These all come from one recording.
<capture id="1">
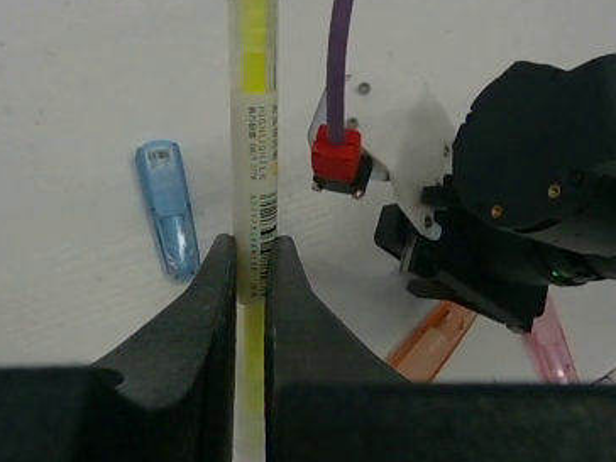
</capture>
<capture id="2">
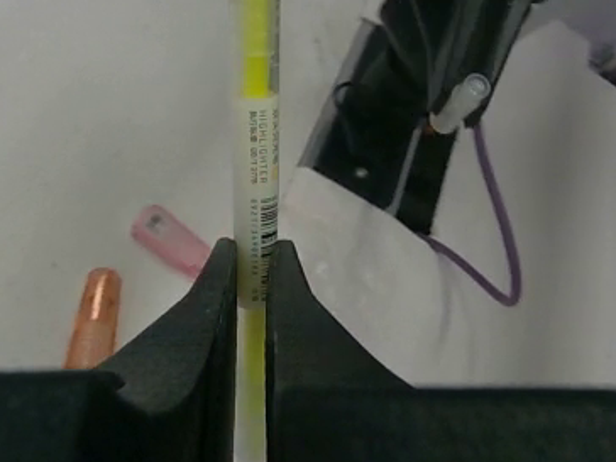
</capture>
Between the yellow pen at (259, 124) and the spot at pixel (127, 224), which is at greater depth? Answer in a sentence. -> My answer is the spot at pixel (127, 224).
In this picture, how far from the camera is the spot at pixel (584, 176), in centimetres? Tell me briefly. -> Roughly 67.0 cm.
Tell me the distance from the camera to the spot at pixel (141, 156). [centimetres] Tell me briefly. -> Maybe 46.6 cm.
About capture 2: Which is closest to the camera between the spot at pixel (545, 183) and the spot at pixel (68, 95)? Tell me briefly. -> The spot at pixel (68, 95).
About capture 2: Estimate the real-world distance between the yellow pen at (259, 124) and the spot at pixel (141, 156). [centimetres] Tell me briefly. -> Somewhere around 35.9 cm.
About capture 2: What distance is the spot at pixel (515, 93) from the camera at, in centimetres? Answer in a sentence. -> It's roughly 67.9 cm from the lens.
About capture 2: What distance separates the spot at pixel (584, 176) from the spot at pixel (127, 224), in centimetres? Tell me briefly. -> Straight line: 46.4 cm.
